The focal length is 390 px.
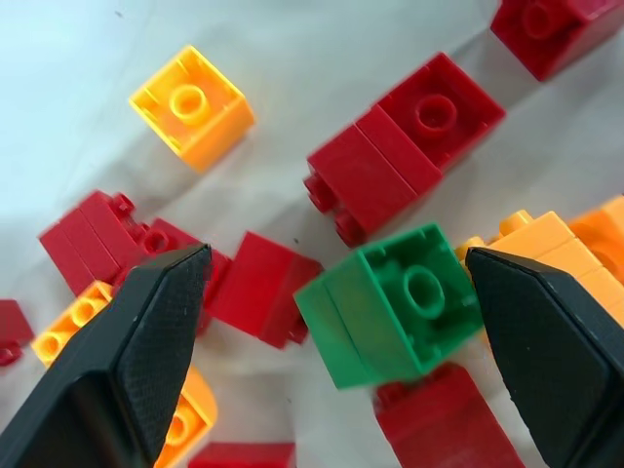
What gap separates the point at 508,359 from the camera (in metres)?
0.080

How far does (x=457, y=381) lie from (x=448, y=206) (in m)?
0.057

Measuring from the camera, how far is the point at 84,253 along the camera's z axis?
137 mm

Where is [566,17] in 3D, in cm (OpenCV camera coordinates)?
(8.1, -7.0, 12.0)

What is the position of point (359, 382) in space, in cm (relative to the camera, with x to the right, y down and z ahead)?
(1.2, 3.9, 10.0)

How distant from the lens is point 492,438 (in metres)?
0.102

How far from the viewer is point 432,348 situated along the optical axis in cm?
9.0

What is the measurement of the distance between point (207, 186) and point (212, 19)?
0.255 feet

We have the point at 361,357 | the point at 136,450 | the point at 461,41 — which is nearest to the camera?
the point at 136,450

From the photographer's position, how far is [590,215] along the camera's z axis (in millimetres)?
106

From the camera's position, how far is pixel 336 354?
0.104 meters

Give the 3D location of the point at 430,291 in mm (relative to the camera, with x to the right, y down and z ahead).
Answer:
(30, 14, 96)

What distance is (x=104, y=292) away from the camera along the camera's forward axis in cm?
12.6

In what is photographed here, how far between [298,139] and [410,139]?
49mm

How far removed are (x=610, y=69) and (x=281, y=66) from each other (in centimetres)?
11.9

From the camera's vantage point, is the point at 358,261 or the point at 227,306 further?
the point at 227,306

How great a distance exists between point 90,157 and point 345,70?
4.52 inches

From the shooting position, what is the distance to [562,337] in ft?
0.218

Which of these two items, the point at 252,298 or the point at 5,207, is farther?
the point at 5,207

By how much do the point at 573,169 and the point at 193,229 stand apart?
0.135 meters

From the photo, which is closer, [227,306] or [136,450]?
[136,450]

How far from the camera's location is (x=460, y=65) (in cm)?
14.0

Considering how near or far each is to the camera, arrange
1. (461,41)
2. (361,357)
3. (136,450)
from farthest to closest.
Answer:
(461,41) > (361,357) > (136,450)
